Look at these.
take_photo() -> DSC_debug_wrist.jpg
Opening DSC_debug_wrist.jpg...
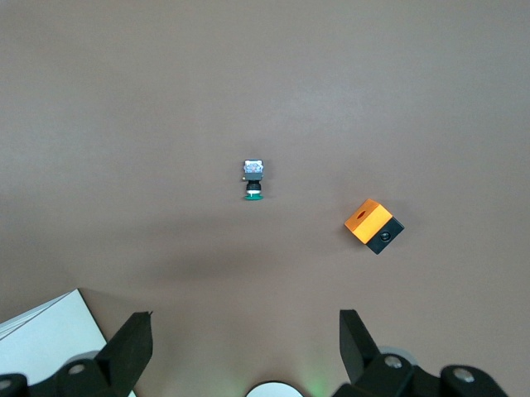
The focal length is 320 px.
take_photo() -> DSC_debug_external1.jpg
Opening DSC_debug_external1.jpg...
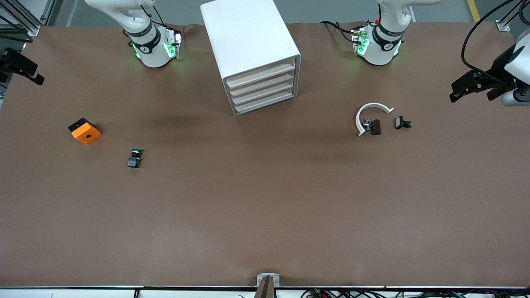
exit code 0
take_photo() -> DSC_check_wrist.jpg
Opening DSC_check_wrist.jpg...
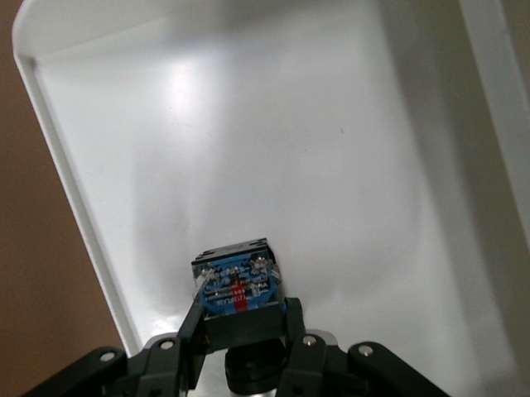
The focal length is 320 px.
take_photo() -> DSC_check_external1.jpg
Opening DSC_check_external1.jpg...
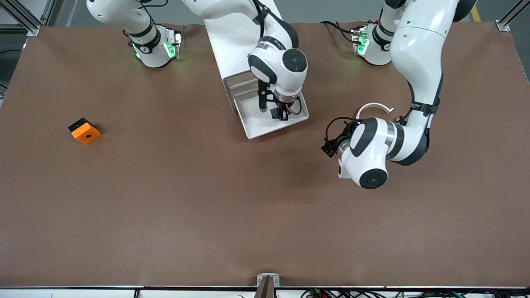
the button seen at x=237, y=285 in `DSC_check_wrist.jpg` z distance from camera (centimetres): 13.1
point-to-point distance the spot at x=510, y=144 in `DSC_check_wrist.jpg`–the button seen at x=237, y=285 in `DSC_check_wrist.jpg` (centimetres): 10.7
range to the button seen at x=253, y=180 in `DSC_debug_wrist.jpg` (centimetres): 63.0
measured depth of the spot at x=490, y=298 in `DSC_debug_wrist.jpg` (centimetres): 67.0
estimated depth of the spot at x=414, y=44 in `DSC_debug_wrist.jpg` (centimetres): 60.0
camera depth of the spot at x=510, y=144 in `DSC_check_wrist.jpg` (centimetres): 9.8
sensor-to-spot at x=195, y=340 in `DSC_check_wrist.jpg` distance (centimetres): 12.9
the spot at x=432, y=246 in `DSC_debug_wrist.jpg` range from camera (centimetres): 65.7
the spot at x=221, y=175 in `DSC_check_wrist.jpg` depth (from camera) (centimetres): 15.8
